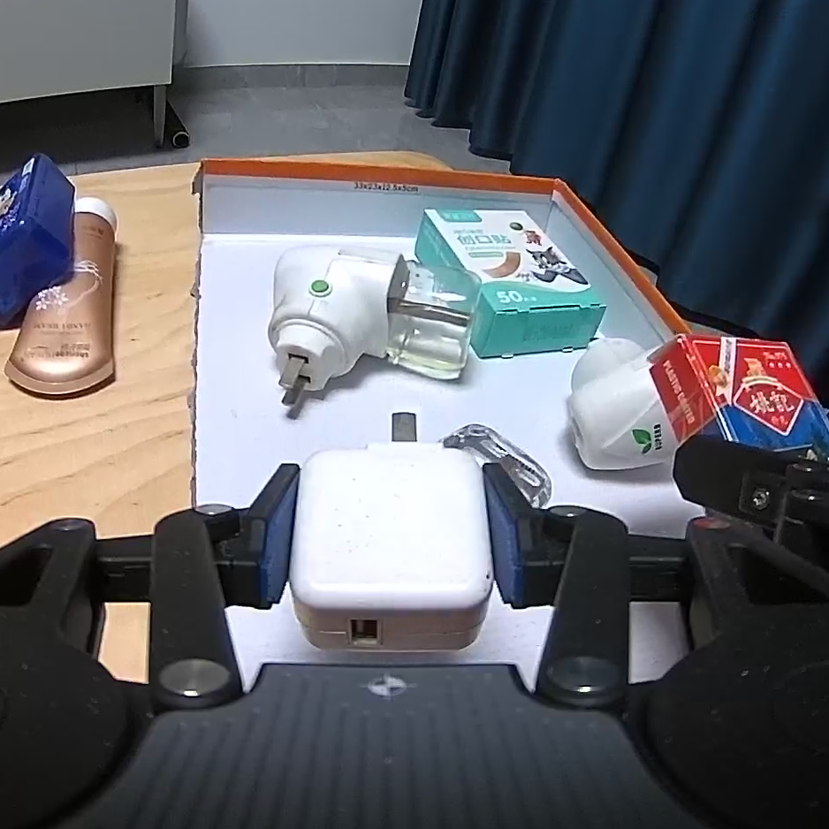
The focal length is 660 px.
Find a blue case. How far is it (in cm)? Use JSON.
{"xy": [15, 239], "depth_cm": 26.7}
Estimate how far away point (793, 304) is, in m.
0.973
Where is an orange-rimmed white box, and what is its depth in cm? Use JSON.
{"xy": [610, 253], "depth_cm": 35.4}
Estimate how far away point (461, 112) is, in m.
1.661
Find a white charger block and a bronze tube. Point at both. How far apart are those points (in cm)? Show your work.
White charger block: at (391, 535), depth ≈ 12.0 cm
Bronze tube: at (68, 309), depth ≈ 28.2 cm
Difference in the image plane ≈ 15.8 cm
Depth difference = 28.2 - 12.0 = 16.2 cm
Total distance = √(difference in the image plane² + depth difference²) = √(15.8² + 16.2²) = 22.6 cm
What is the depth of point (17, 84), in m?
1.015
